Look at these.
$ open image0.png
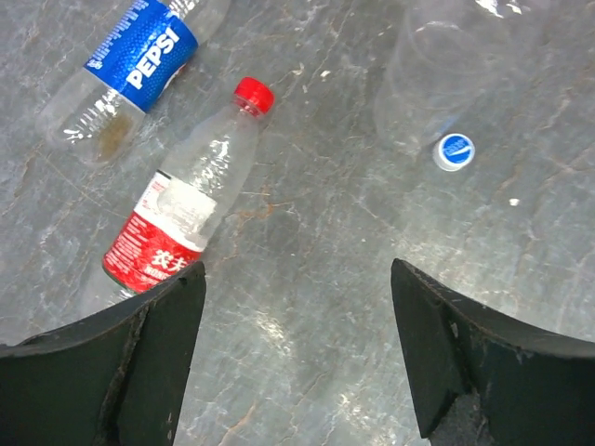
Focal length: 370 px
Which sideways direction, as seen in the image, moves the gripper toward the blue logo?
left
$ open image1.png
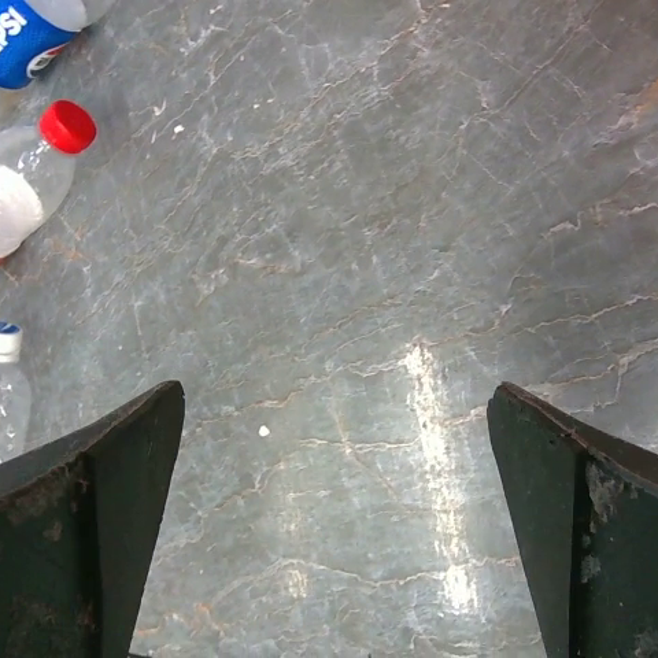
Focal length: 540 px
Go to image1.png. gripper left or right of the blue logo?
right
